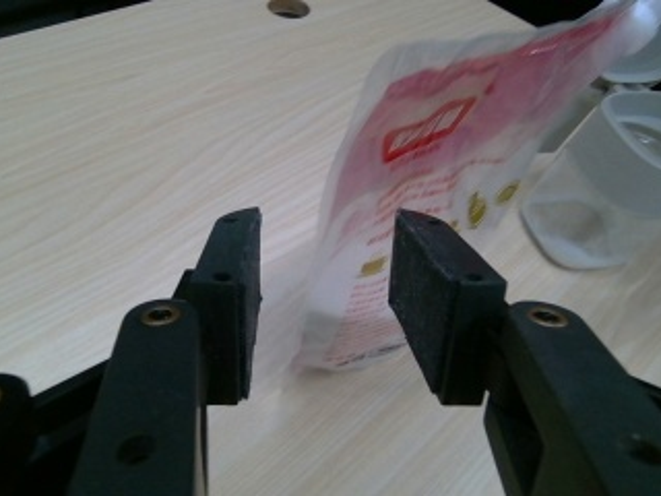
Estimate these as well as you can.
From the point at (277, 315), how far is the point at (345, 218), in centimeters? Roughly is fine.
About 15 cm.
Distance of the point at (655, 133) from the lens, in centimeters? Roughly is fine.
About 31 cm.
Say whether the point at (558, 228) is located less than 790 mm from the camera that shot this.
Yes.
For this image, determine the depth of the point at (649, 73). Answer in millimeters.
About 309 mm.
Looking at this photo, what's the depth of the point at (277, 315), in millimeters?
About 280 mm.
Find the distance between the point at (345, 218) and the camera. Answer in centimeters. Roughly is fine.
About 14 cm.
